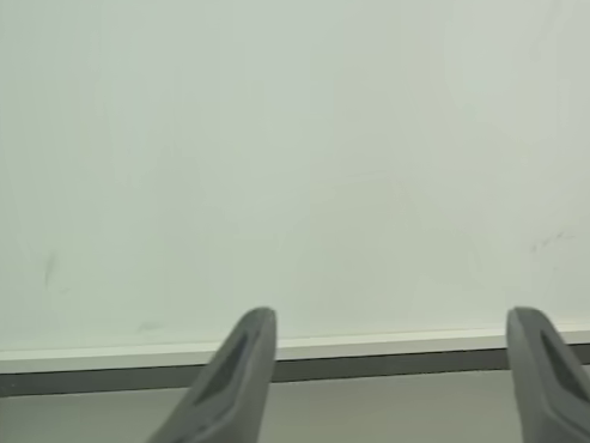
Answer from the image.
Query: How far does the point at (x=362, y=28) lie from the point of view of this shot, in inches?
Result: 21.7 inches
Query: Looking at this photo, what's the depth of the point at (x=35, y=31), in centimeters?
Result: 56.4 centimeters
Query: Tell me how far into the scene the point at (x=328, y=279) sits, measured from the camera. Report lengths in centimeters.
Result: 67.3 centimeters
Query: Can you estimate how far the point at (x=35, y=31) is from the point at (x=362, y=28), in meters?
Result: 0.285 meters
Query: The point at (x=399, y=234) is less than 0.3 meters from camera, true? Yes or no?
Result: no
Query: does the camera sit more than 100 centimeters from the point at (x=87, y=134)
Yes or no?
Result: no
